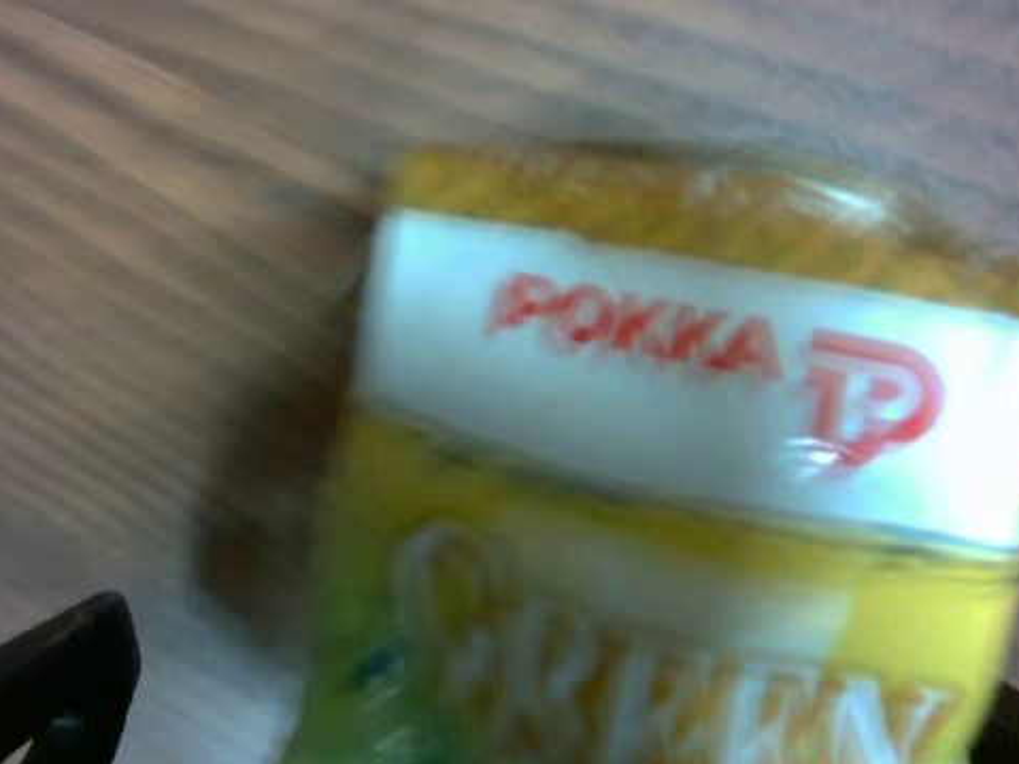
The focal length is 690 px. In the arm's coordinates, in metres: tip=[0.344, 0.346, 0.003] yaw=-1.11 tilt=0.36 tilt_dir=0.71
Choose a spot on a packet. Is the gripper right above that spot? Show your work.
Packet: at (715, 384)
Going straight down, the gripper lands at: (464, 633)
Error right in the picture ≈ 0.025 m
Error up in the picture ≈ 0.038 m
Picture right, in the arm's axes = (cos(yaw), sin(yaw)) = (cos(-1.11), sin(-1.11)) = (0.445, -0.896)
Picture up, in the arm's axes = (-sin(yaw), cos(yaw)) = (0.896, 0.445)
Move = error right * picture right + error up * picture up = 0.025 * (0.445, -0.896) + 0.038 * (0.896, 0.445) = (0.045, -0.005) m
Goal = tip + move = (0.344, 0.346) + (0.045, -0.005) = (0.389, 0.341) m
Distance to move = sqrt(0.045^2 + (-0.005)^2) = 0.045 m
Lined up (within 0.02 m)? 0.045 >= 0.02, so no
